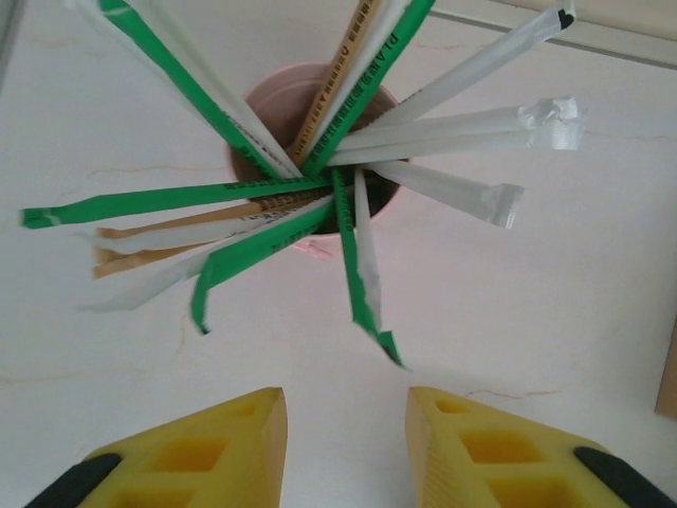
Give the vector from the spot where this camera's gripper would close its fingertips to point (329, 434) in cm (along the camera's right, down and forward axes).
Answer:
(-0.9, 10.0, 21.4)

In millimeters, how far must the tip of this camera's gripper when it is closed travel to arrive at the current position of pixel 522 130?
114

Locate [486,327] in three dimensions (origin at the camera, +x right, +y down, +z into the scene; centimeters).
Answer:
(11.3, 5.7, 32.0)

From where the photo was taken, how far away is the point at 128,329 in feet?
1.012

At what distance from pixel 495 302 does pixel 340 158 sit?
173 millimetres

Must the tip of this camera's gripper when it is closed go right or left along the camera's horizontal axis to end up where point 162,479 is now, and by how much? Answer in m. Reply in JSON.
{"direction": "left", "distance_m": 0.027}

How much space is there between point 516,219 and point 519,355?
0.106m

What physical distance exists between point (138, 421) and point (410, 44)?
0.361 m

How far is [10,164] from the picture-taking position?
31.6cm

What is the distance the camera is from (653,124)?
34.2cm

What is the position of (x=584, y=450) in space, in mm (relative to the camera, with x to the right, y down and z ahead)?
(38, 30, 63)

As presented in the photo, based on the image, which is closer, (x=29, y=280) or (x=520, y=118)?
(x=520, y=118)

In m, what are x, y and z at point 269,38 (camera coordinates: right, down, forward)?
(-0.057, -0.173, 0.334)

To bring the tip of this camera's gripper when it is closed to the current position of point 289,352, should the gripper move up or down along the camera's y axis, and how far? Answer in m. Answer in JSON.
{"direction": "down", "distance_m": 0.040}

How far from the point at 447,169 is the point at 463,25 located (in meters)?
0.123

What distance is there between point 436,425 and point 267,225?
121 millimetres

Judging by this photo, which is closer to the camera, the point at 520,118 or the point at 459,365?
the point at 520,118

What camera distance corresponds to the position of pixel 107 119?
0.322 metres

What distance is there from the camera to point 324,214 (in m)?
0.216

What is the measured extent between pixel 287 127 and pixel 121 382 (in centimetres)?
22.1

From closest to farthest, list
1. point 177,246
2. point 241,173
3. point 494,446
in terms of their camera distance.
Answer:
1. point 494,446
2. point 177,246
3. point 241,173

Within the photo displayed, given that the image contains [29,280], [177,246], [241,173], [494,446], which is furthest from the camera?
[29,280]

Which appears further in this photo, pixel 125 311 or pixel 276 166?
pixel 125 311

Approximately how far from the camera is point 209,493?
5.4cm

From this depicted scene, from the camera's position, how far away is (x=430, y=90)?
0.184 m

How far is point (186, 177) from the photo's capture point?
0.321 m

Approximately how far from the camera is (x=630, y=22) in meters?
0.352
